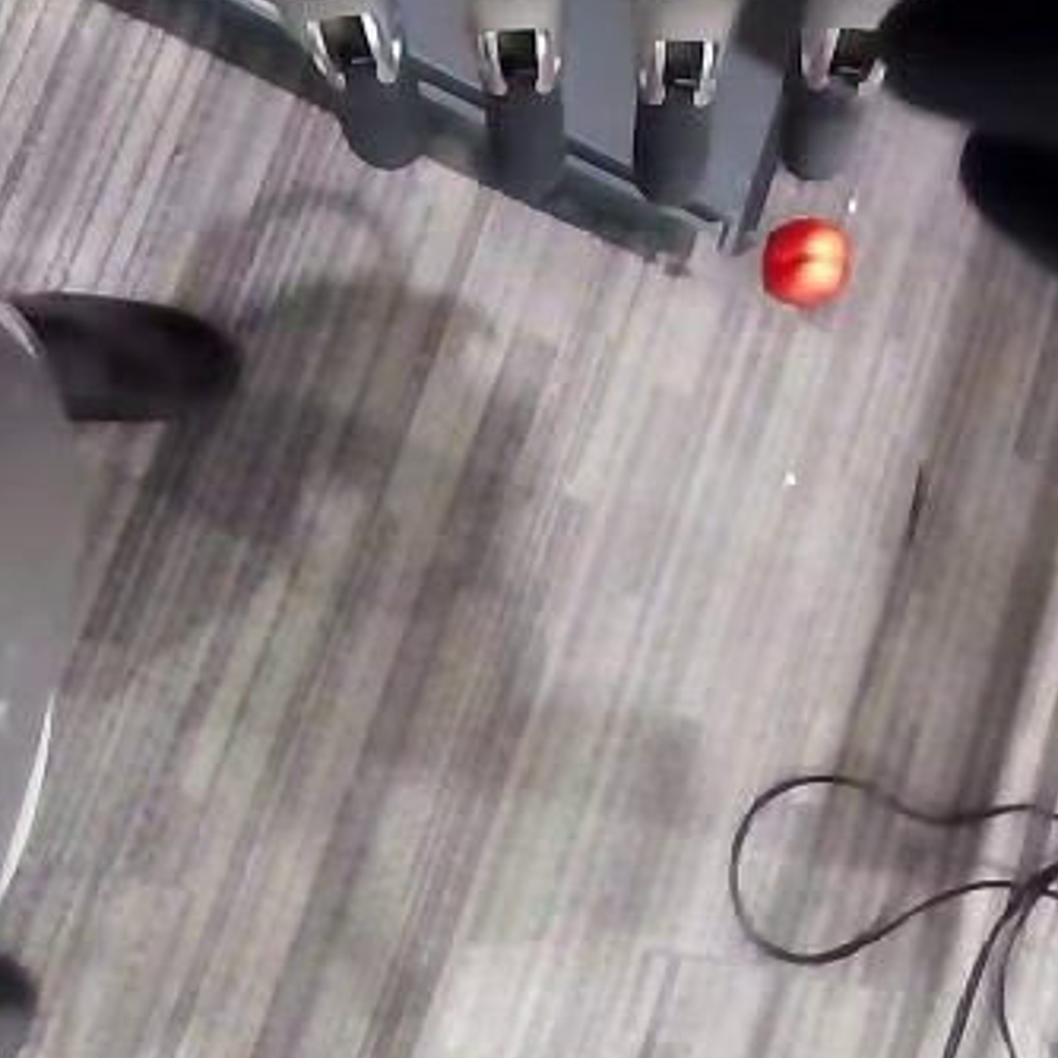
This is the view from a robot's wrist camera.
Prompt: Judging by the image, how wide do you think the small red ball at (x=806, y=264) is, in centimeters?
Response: 5.9 centimeters

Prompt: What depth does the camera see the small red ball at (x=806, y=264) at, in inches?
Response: 25.6 inches

